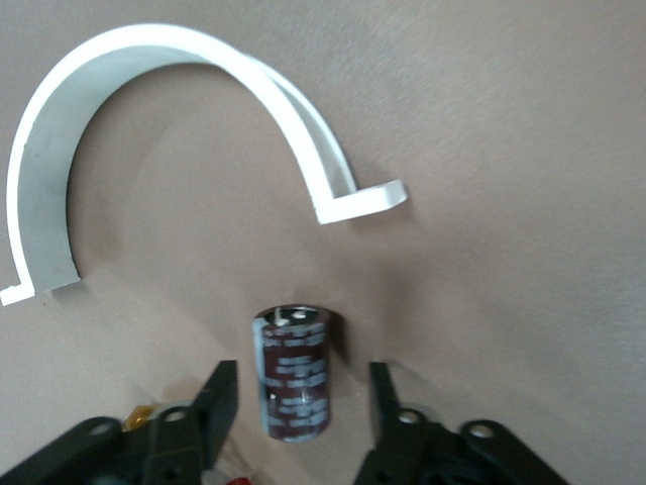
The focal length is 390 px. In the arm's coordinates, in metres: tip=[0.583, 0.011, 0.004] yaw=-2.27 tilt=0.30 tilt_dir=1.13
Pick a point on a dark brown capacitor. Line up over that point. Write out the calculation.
Dark brown capacitor: at (295, 380)
Spot straight below the gripper: (301, 394)
Offset right in the image ≈ 0.003 m
Offset up in the image ≈ 0.015 m
Image right, in the arm's axes = (cos(yaw), sin(yaw)) = (cos(-2.27), sin(-2.27)) = (-0.644, -0.765)
Image up, in the arm's axes = (-sin(yaw), cos(yaw)) = (0.765, -0.644)
Move = offset right × image right + offset up × image up = 0.003 × (-0.644, -0.765) + 0.015 × (0.765, -0.644) = (0.010, -0.012) m
Target = tip + move = (0.583, 0.011) + (0.010, -0.012) = (0.593, -0.001) m
Distance to move = √(0.010² + (-0.012)²) = 0.016 m
Lined up to begin with (within 0.02 m)? 0.016 < 0.02, so yes
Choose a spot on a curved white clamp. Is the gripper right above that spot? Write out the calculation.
Curved white clamp: at (113, 66)
Spot straight below the gripper: (301, 394)
Offset right in the image ≈ -0.077 m
Offset up in the image ≈ 0.137 m
Image right, in the arm's axes = (cos(yaw), sin(yaw)) = (cos(-2.27), sin(-2.27)) = (-0.644, -0.765)
Image up, in the arm's axes = (-sin(yaw), cos(yaw)) = (0.765, -0.644)
Move = offset right × image right + offset up × image up = -0.077 × (-0.644, -0.765) + 0.137 × (0.765, -0.644) = (0.154, -0.029) m
Target = tip + move = (0.583, 0.011) + (0.154, -0.029) = (0.737, -0.018) m
Distance to move = √(0.154² + (-0.029)²) = 0.157 m
Lined up (within 0.02 m)? 0.157 ≥ 0.02, so no
